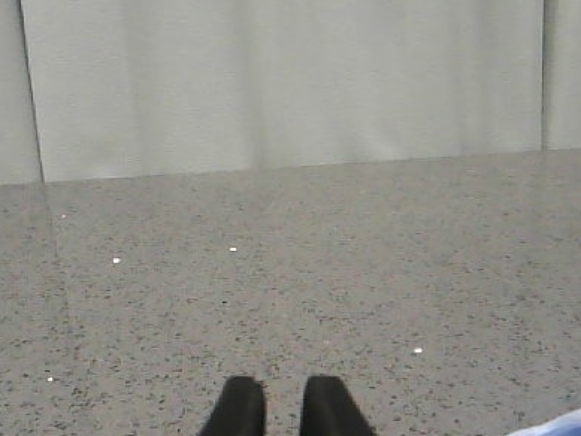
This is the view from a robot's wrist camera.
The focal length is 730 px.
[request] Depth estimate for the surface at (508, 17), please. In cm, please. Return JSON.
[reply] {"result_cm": 61.2}
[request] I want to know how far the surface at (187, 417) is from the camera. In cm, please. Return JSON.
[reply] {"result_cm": 29.4}
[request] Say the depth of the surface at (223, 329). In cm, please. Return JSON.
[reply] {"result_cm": 36.1}
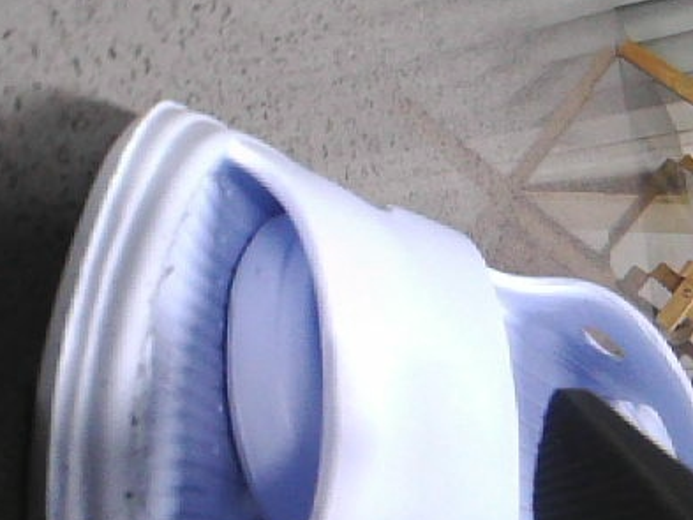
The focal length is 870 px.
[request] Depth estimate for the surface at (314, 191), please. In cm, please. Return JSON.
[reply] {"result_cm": 13.9}
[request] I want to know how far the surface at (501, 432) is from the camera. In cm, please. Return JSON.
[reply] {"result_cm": 14.9}
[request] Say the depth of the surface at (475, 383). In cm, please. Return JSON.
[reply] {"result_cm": 14.8}
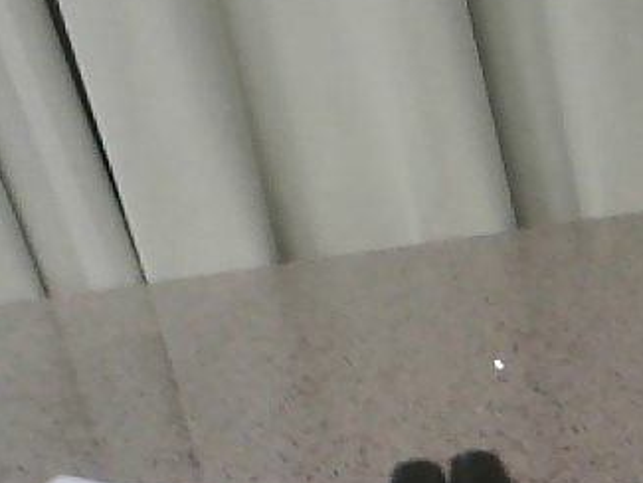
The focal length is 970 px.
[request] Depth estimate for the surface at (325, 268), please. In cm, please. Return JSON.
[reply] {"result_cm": 65.3}
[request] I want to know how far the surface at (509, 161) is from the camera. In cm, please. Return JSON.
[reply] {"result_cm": 64.5}
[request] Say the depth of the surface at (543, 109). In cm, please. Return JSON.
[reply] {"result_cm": 63.0}
